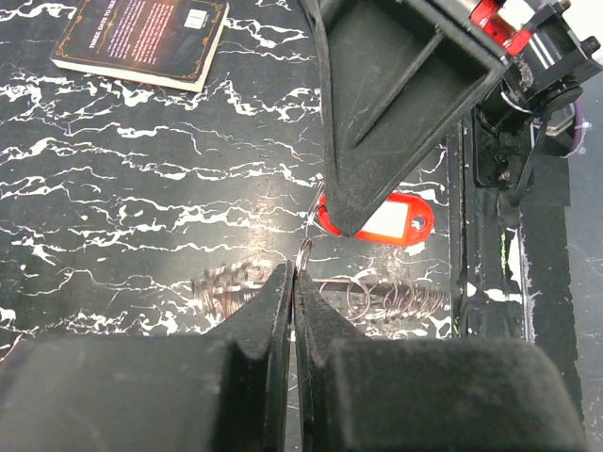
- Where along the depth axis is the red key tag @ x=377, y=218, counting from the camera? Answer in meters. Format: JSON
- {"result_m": 0.156}
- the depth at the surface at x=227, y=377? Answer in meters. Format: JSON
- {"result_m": 0.039}
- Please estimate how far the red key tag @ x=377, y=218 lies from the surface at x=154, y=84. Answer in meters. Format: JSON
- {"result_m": 0.450}
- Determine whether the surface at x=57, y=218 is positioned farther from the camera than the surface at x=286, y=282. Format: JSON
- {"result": true}
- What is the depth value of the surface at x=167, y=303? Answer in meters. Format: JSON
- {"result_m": 0.423}
